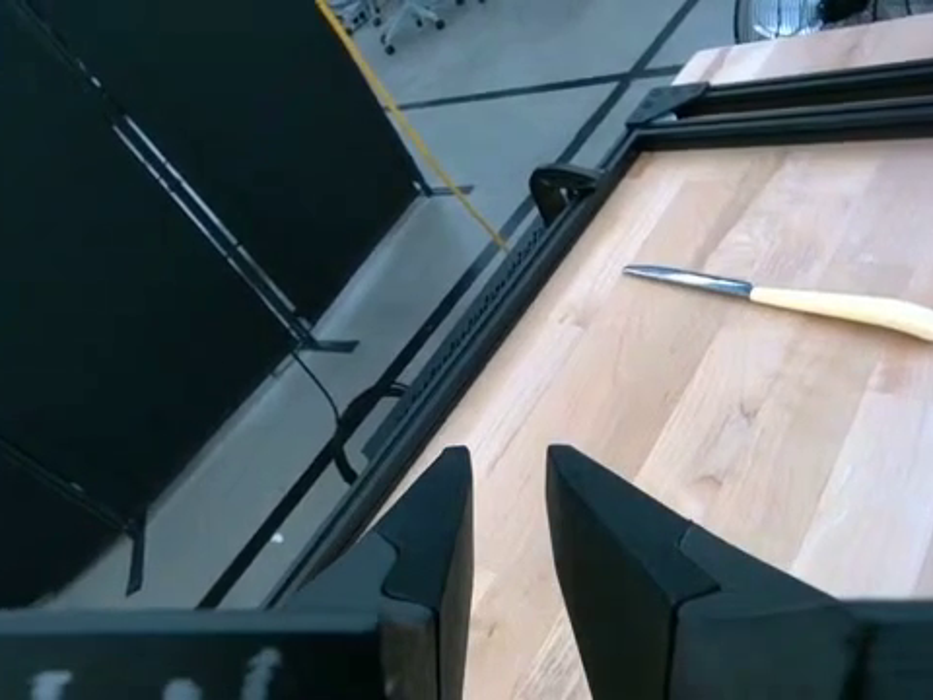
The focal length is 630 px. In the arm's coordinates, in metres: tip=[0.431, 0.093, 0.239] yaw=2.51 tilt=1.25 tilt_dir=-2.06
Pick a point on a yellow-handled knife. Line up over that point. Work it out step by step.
Yellow-handled knife: at (912, 319)
Where the gripper would land: below the image
Gap right in the image ≈ 0.178 m
Gap up in the image ≈ 0.206 m
Image right, in the arm's axes = (cos(yaw), sin(yaw)) = (cos(2.51), sin(2.51)) = (-0.807, 0.590)
Image up, in the arm's axes = (-sin(yaw), cos(yaw)) = (-0.590, -0.807)
Move = gap right × image right + gap up × image up = 0.178 × (-0.807, 0.590) + 0.206 × (-0.590, -0.807) = (-0.265, -0.061) m
Goal = tip + move = (0.431, 0.093) + (-0.265, -0.061) = (0.166, 0.032) m
Distance to move = √((-0.265)² + (-0.061)²) = 0.272 m
Already lined up (within 0.02 m)? 0.272 ≥ 0.02, so no
